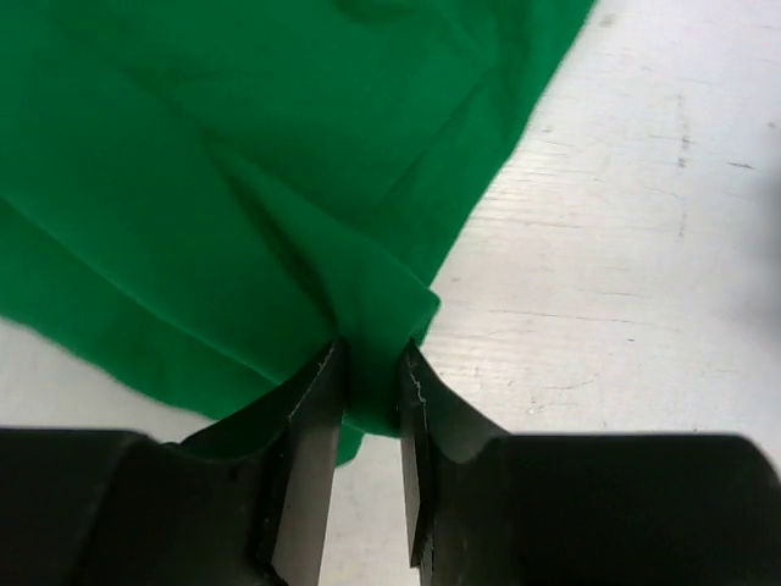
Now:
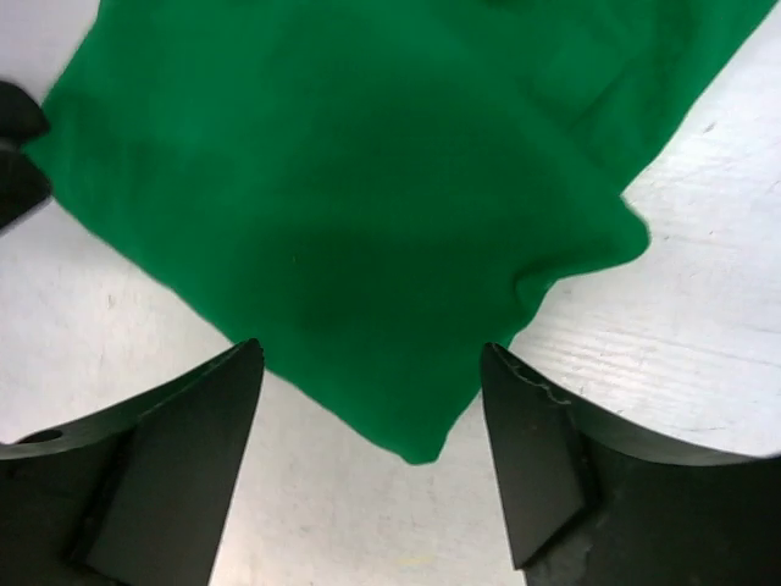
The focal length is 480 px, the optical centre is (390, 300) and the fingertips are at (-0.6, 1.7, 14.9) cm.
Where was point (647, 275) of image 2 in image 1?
[518, 258]
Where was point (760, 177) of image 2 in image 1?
[589, 169]
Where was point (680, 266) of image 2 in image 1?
[541, 247]
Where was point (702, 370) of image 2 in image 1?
[569, 334]
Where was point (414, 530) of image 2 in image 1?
[339, 541]
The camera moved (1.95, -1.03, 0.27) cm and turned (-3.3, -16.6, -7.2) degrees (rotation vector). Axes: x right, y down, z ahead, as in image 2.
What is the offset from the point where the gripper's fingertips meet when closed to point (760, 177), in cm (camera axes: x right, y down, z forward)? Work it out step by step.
Match in image 1: (589, 169)
Lens distortion: small
Corrected for the turn = (589, 169) rotated by (3.3, 16.6, 7.2) degrees = (808, 151)
Shift in x = 808 - 760 = 48 px
Pixels from centre = 808 - 390 = 418 px
Depth = (focal length * move right - pixels from centre * move ahead) / shift = (480 * 1.95 - 418 * 0.27) / 48 = (936 - 112.86) / 48 = 823.14 / 48 = 17.1 cm
Right of the camera ≈ 13.4 cm
Down from the camera ≈ -4.4 cm
From the fingertips = (right, down, depth) - fingertips = (13.4, -4.4, 17.1) - (-0.6, 1.7, 14.9) = (14.0, -6.1, 2.2) cm
Would closing now pinch that exact spot? no
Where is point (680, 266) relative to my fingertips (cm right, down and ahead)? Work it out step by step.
Match in image 1: (541, 247)
Lens distortion: small
Corrected for the turn = (541, 247) rotated by (3.3, 16.6, 7.2) degrees = (725, 241)
Shift in x = 725 - 680 = 45 px
Pixels from centre = 725 - 390 = 335 px
Depth = (focal length * move right - pixels from centre * move ahead) / shift = (480 * 1.95 - 335 * 0.27) / 45 = (936 - 90.45) / 45 = 845.55 / 45 = 18.8 cm
Right of the camera = (x - centre x) * depth / focal length = (680 - 390) * 18.8 / 480 = 11.4 cm
Down from the camera = (y - centre y) * depth / focal length = (266 - 300) * 18.8 / 480 = -1.3 cm
From the fingertips = (right, down, depth) - fingertips = (11.4, -1.3, 18.8) - (-0.6, 1.7, 14.9) = (12.0, -3.0, 3.9) cm
Would closing now pinch that exact spot? no
